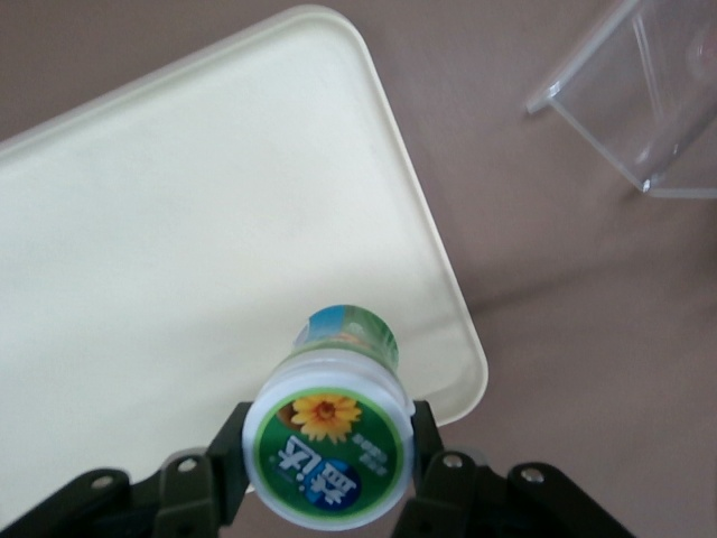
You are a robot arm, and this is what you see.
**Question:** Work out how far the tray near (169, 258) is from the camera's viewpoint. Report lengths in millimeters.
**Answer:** 277 mm.

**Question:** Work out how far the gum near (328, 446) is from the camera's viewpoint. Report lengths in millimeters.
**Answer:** 131 mm.

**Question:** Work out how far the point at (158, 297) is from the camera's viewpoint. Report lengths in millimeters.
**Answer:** 281 mm.

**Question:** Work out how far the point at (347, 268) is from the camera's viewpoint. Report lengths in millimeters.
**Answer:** 273 mm.

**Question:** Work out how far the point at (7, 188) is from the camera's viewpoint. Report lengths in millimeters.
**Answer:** 275 mm.

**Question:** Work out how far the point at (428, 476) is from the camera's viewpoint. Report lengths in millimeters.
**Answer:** 100 mm.

